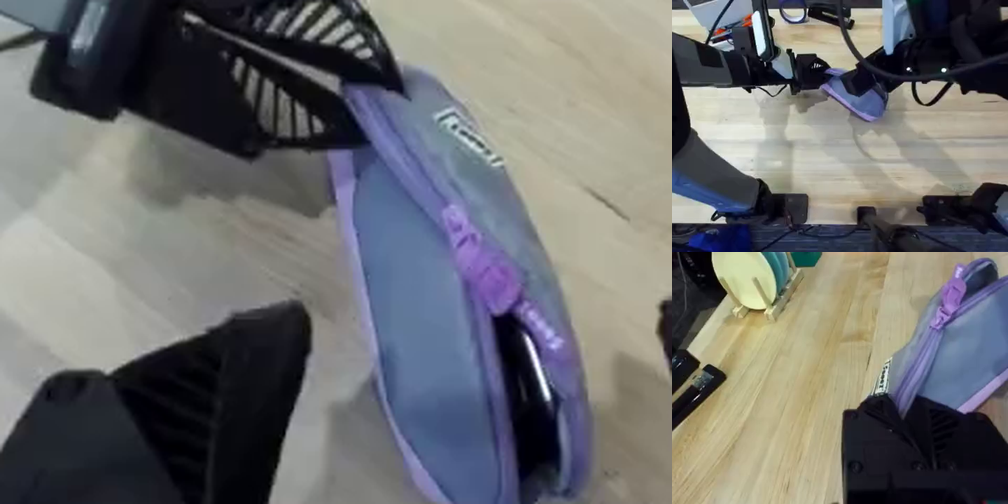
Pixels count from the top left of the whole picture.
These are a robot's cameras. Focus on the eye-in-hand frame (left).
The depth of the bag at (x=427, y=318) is 0.311m.
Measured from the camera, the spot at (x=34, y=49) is 0.449m away.
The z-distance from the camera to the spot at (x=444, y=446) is 0.314m.
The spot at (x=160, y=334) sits 0.406m from the camera.
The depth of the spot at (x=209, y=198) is 0.418m.
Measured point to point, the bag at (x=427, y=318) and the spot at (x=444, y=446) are 0.054m apart.
